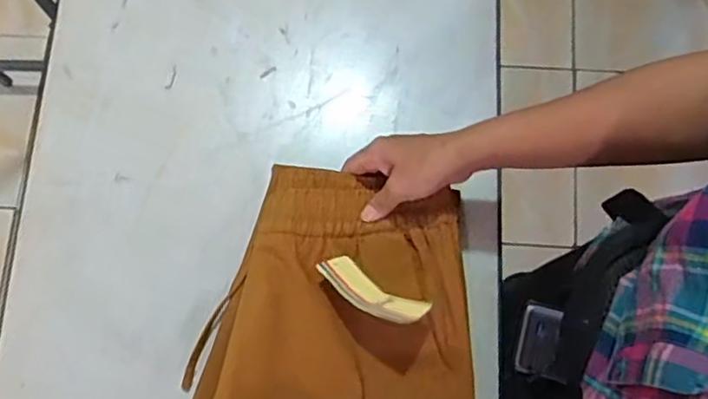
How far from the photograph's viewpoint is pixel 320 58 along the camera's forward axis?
64.2 centimetres

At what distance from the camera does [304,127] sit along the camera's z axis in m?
0.625

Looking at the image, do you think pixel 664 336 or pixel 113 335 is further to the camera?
pixel 113 335

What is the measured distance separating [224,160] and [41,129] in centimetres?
17.9

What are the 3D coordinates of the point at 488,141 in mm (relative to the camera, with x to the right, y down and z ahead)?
(102, -44, 491)

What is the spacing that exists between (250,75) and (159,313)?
9.64 inches

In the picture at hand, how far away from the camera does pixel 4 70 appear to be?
1.358 m

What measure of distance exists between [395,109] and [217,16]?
0.680 ft

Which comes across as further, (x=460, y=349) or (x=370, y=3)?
(x=370, y=3)

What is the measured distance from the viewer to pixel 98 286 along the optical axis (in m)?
0.587

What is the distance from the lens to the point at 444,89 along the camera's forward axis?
637mm

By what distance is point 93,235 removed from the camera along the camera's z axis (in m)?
0.600

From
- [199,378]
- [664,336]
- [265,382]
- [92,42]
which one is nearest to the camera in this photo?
[664,336]

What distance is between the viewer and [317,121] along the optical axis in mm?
627

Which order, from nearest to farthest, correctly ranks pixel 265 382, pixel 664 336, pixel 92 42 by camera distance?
pixel 664 336
pixel 265 382
pixel 92 42

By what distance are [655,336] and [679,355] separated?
2.3 cm

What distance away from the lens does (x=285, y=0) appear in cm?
65.6

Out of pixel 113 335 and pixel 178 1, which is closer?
pixel 113 335

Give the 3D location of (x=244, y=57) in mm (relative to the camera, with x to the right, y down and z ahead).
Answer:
(-110, -142, 645)

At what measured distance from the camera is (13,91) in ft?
4.608

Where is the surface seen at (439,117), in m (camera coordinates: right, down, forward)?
(0.084, -0.080, 0.631)

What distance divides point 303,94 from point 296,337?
0.243m

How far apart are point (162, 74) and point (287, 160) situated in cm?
15.7
